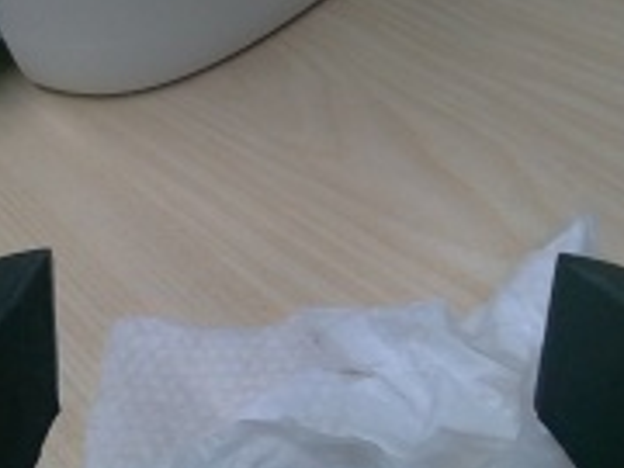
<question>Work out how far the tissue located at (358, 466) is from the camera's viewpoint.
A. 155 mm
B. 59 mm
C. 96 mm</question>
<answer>A.</answer>
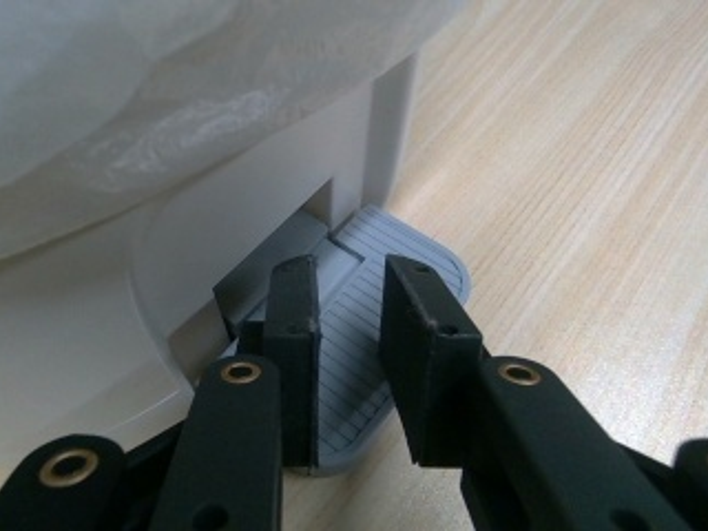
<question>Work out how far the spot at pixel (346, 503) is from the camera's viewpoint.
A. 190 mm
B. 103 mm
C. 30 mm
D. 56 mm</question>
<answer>B.</answer>
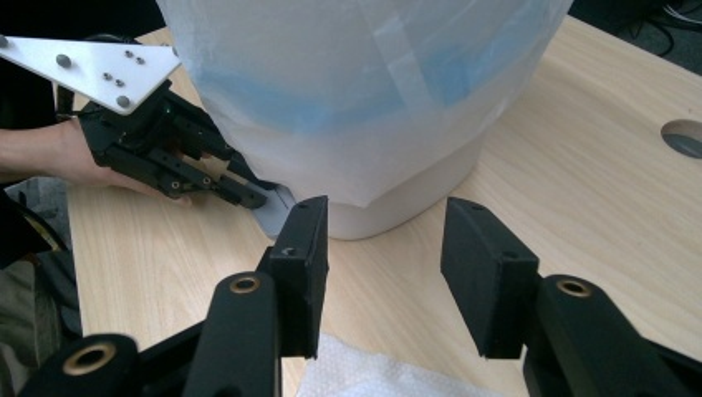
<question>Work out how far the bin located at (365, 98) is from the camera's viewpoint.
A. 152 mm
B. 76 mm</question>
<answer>A.</answer>
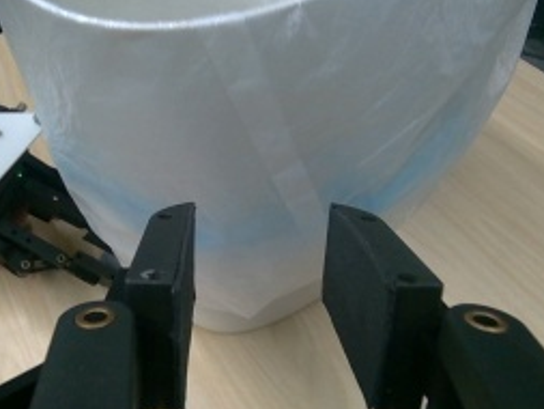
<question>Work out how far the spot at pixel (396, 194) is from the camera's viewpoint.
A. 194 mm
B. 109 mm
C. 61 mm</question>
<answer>A.</answer>
